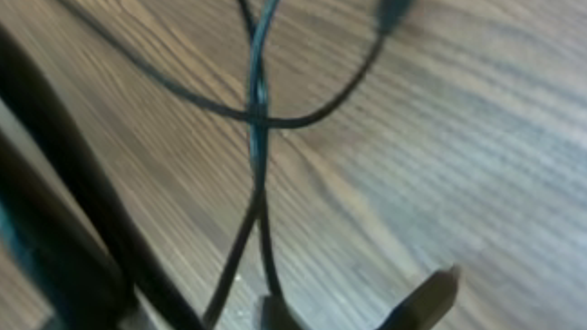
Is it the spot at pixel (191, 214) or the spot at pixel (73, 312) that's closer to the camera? The spot at pixel (73, 312)
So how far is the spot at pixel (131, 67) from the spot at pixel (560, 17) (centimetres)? Approx. 25.7 centimeters
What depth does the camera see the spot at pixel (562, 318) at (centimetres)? Approx. 30.0 centimeters
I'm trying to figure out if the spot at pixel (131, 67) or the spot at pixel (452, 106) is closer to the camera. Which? The spot at pixel (452, 106)
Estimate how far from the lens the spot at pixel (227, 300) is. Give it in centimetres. Approx. 35.2 centimeters
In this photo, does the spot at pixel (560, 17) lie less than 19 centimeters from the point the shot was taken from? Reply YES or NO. NO
